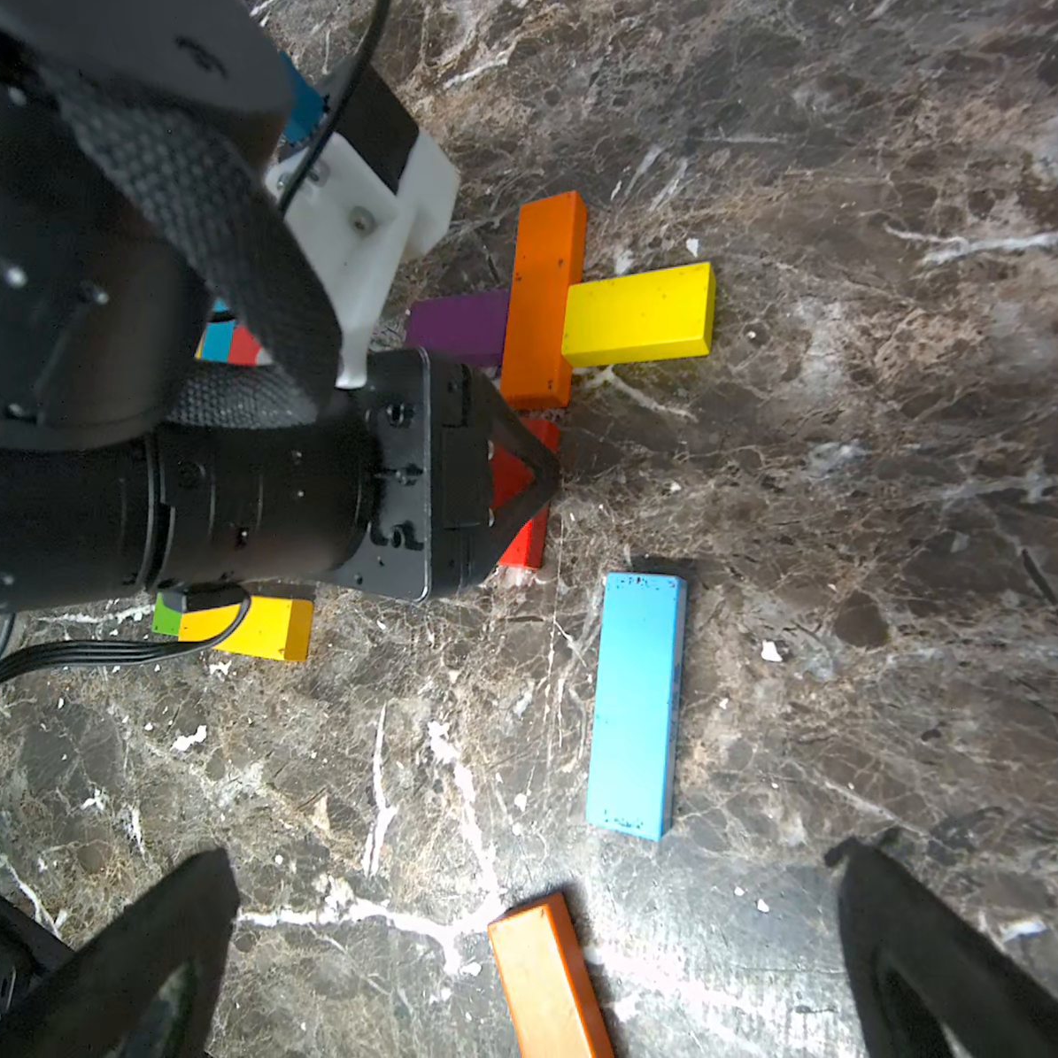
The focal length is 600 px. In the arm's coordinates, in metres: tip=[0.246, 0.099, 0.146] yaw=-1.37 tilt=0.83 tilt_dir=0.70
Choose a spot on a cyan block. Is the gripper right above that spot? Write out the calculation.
Cyan block: pixel (629, 794)
Spot straight below the gripper: (706, 779)
Gap right in the picture ≈ -0.025 m
Gap up in the picture ≈ -0.005 m
Picture right, in the arm's axes = (cos(yaw), sin(yaw)) = (cos(-1.37), sin(-1.37)) = (0.199, -0.980)
Picture up, in the arm's axes = (-sin(yaw), cos(yaw)) = (0.980, 0.199)
Move = gap right · picture right + gap up · picture up = -0.025 · (0.199, -0.980) + (-0.005) · (0.980, 0.199) = (-0.010, 0.024) m
New position = tip + move = (0.246, 0.099) + (-0.010, 0.024) = (0.236, 0.123) m
Distance to move = √((-0.010)² + 0.024²) = 0.026 m
Lined up (within 0.02 m)? 0.026 ≥ 0.02, so no
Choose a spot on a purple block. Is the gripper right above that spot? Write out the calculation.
Purple block: pixel (458, 329)
Spot straight below the gripper: (706, 779)
Gap right in the picture ≈ -0.099 m
Gap up in the picture ≈ 0.184 m
Picture right, in the arm's axes = (cos(yaw), sin(yaw)) = (cos(-1.37), sin(-1.37)) = (0.199, -0.980)
Picture up, in the arm's axes = (-sin(yaw), cos(yaw)) = (0.980, 0.199)
Move = gap right · picture right + gap up · picture up = -0.099 · (0.199, -0.980) + 0.184 · (0.980, 0.199) = (0.161, 0.134) m
New position = tip + move = (0.246, 0.099) + (0.161, 0.134) = (0.407, 0.233) m
Distance to move = √(0.161² + 0.134²) = 0.209 m
Lined up (within 0.02 m)? 0.209 ≥ 0.02, so no
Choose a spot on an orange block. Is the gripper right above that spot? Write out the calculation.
Orange block: pixel (552, 219)
Spot straight below the gripper: (706, 779)
Gap right in the picture ≈ -0.048 m
Gap up in the picture ≈ 0.221 m
Picture right, in the arm's axes = (cos(yaw), sin(yaw)) = (cos(-1.37), sin(-1.37)) = (0.199, -0.980)
Picture up, in the arm's axes = (-sin(yaw), cos(yaw)) = (0.980, 0.199)
Move = gap right · picture right + gap up · picture up = -0.048 · (0.199, -0.980) + 0.221 · (0.980, 0.199) = (0.207, 0.091) m
New position = tip + move = (0.246, 0.099) + (0.207, 0.091) = (0.453, 0.190) m
Distance to move = √(0.207² + 0.091²) = 0.226 m
Lined up (within 0.02 m)? 0.226 ≥ 0.02, so no
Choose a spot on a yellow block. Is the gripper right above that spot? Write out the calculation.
Yellow block: pixel (635, 318)
Spot straight below the gripper: (706, 779)
Gap right in the picture ≈ -0.013 m
Gap up in the picture ≈ 0.165 m
Picture right, in the arm's axes = (cos(yaw), sin(yaw)) = (cos(-1.37), sin(-1.37)) = (0.199, -0.980)
Picture up, in the arm's axes = (-sin(yaw), cos(yaw)) = (0.980, 0.199)
Move = gap right · picture right + gap up · picture up = -0.013 · (0.199, -0.980) + 0.165 · (0.980, 0.199) = (0.159, 0.046) m
New position = tip + move = (0.246, 0.099) + (0.159, 0.046) = (0.405, 0.145) m
Distance to move = √(0.159² + 0.046²) = 0.166 m
Lined up (within 0.02 m)? 0.166 ≥ 0.02, so no
